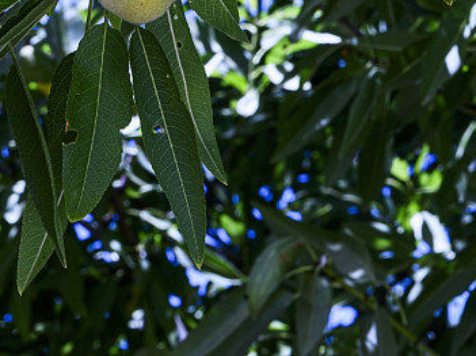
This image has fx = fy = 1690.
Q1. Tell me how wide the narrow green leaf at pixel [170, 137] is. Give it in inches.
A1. The narrow green leaf at pixel [170, 137]: about 0.6 in.

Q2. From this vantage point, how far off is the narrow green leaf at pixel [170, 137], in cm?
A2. I'd say 52.5 cm.

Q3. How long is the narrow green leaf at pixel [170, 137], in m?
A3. Looks like 0.076 m.

